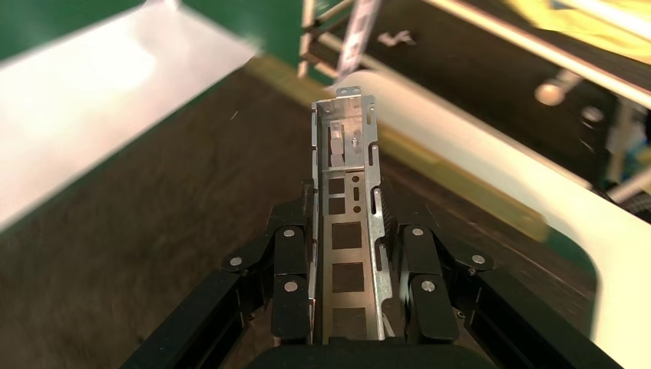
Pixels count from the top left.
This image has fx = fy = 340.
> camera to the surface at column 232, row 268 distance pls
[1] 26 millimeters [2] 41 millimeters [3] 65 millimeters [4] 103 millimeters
[4] 103 millimeters
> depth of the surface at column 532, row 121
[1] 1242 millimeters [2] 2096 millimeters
[1] 1242 millimeters
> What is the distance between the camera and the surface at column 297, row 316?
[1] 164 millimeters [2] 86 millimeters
[2] 86 millimeters
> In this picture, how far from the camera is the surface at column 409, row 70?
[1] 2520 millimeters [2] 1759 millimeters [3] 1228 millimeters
[3] 1228 millimeters
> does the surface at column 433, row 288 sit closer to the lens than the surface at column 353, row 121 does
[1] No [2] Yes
[2] Yes
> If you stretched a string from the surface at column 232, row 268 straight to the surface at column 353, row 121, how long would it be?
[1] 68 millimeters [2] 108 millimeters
[2] 108 millimeters
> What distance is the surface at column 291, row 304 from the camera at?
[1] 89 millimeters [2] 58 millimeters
[1] 89 millimeters
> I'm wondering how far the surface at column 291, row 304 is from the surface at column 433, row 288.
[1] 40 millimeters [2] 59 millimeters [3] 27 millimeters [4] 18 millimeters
[1] 40 millimeters
